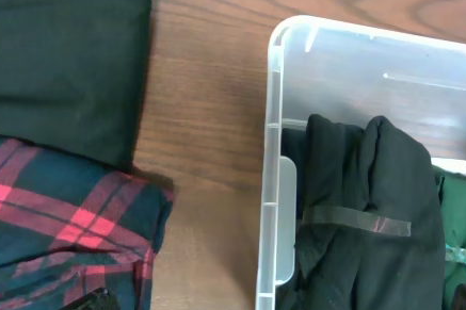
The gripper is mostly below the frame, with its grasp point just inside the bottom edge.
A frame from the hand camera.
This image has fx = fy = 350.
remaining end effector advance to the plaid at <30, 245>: 13 cm
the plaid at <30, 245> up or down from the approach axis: down
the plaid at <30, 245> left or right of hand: left
